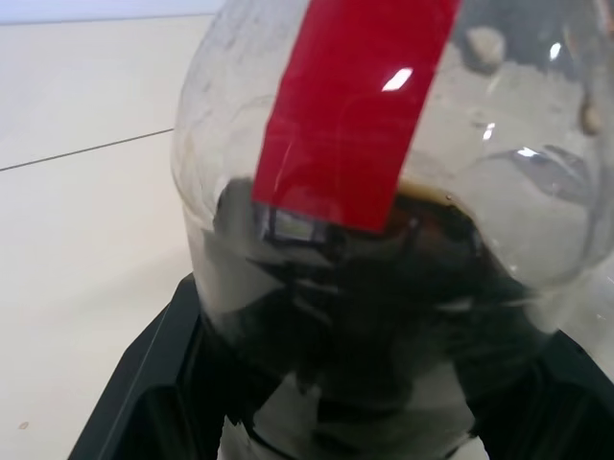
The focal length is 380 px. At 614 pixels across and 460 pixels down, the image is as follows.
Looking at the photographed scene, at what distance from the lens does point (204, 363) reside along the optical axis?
67mm

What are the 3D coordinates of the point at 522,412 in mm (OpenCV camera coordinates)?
(40, 33, 69)

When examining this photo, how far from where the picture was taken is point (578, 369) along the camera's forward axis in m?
0.065

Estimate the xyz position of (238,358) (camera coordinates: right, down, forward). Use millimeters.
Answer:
(-12, 22, 65)

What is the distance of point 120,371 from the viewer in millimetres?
62

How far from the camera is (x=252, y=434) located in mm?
72

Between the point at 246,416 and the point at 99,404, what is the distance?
0.082 ft

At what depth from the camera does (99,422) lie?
58 mm

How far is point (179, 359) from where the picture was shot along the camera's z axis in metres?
0.062

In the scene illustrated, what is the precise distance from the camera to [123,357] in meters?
0.064

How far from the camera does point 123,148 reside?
239mm

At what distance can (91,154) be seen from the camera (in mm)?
237

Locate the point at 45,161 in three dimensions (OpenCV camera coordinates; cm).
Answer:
(-16.1, -4.4, 23.1)
